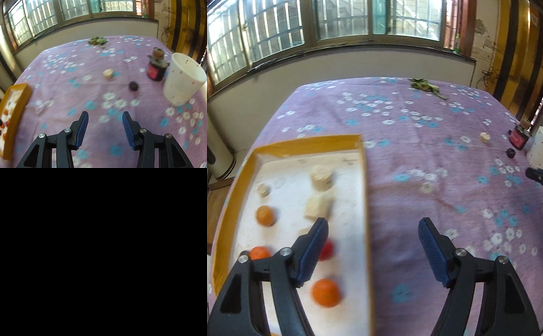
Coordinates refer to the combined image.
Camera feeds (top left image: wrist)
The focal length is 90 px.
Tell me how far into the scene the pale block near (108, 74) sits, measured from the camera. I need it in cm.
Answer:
26 centimeters
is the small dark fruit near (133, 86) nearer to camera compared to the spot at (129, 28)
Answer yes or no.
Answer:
yes
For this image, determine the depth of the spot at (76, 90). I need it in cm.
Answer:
25 centimeters
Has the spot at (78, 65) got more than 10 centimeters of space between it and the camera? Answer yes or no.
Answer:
yes
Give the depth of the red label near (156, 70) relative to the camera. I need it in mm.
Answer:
211 millimeters
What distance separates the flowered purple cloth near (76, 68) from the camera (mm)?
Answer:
324 millimeters
